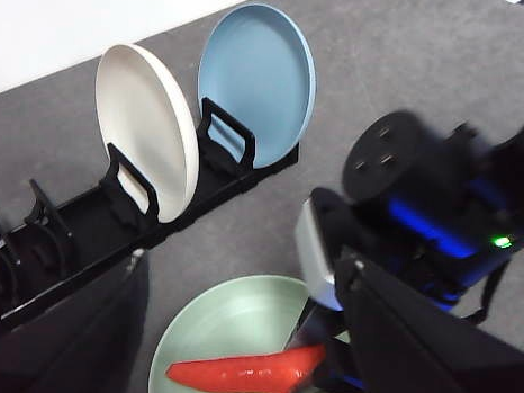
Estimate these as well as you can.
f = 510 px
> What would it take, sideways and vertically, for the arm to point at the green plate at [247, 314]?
0.1 in to the right and 9.9 in down to line up with the green plate.
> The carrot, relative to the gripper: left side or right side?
My answer: right.
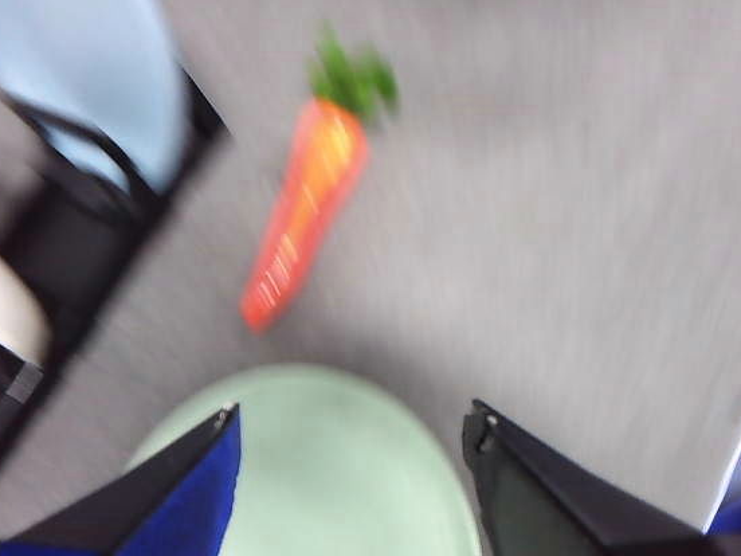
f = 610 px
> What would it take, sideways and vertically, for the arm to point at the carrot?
0.7 in to the left and 1.1 in up to line up with the carrot.
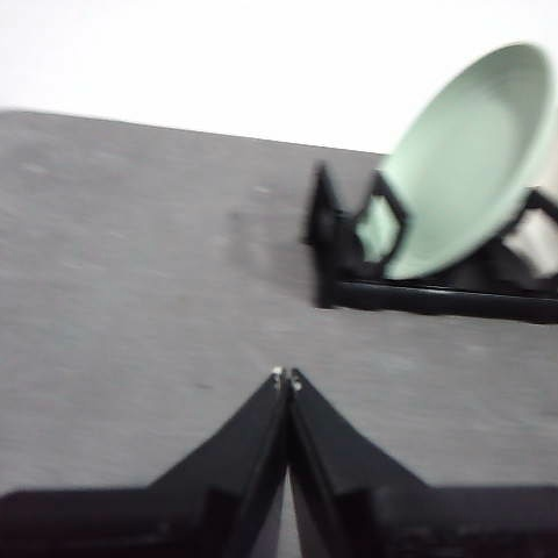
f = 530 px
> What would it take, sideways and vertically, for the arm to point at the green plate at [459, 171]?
5.6 in to the right and 0.1 in up to line up with the green plate.
